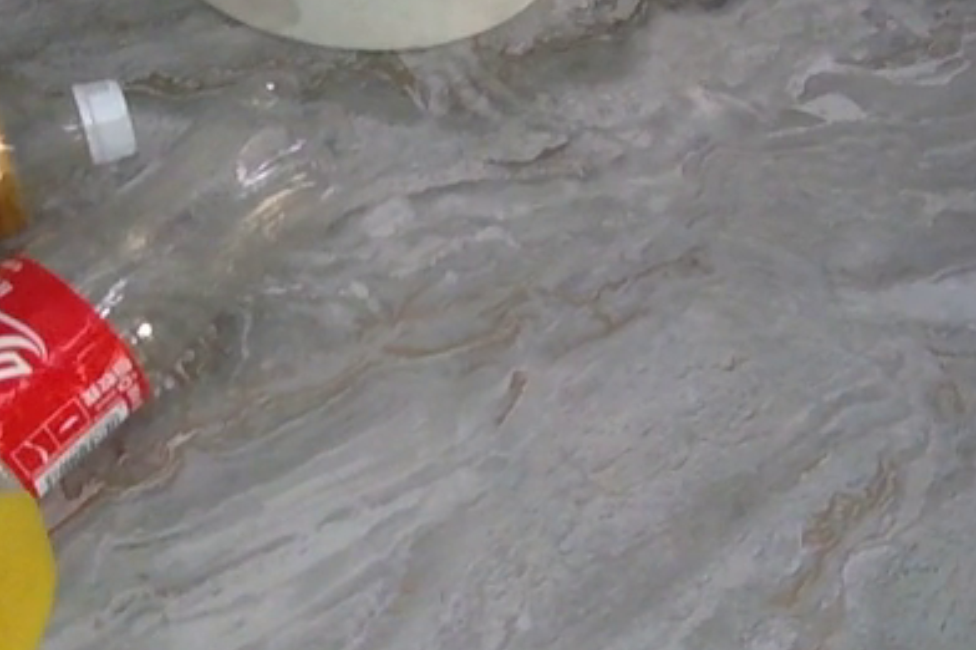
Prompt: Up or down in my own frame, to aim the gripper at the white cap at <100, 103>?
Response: down

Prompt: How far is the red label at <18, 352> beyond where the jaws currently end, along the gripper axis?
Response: 156 mm

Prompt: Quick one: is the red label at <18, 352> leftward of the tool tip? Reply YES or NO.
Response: YES

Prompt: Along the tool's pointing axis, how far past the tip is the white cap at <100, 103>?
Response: 262 mm

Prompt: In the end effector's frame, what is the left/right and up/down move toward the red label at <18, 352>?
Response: left 145 mm / down 90 mm

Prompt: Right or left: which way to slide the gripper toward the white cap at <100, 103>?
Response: left

